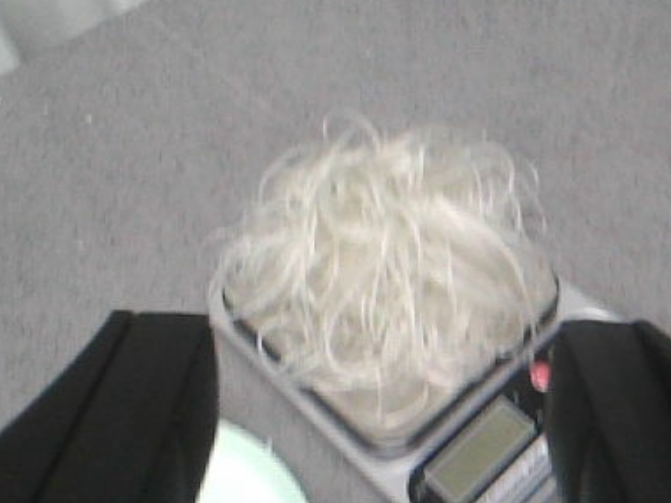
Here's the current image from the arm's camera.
Query: Range to the scale at [490, 468]? Give it in mm. Roughly is fine. Digits only.
Result: 402
Query: Tell me how far into the scene pixel [171, 403] sits, measured from the camera. Give it in mm. Roughly is fine. Digits only.
Result: 96
Query: Determine whether pixel [303, 134] is positioned at a distance of less than 300 mm from the camera. True or false?
Result: false
